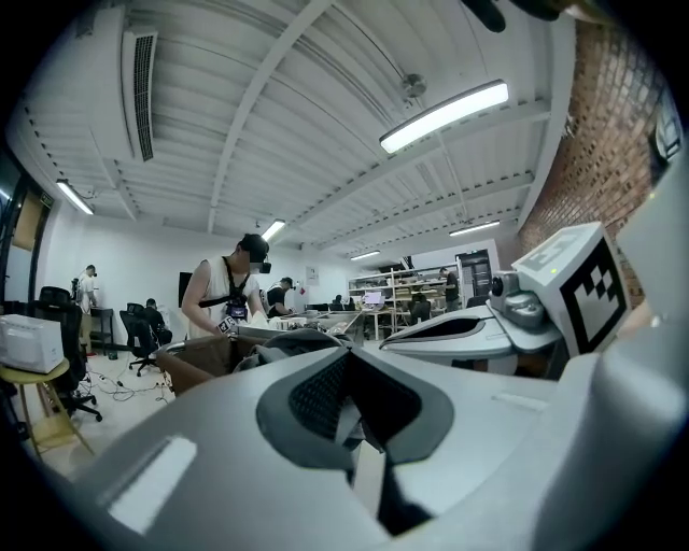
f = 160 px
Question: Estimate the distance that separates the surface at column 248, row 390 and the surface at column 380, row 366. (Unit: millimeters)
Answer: 63 mm

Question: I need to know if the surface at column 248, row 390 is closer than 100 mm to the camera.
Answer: Yes

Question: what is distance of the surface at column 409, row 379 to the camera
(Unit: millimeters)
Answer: 63 mm

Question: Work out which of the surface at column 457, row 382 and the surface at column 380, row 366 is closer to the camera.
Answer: The surface at column 457, row 382

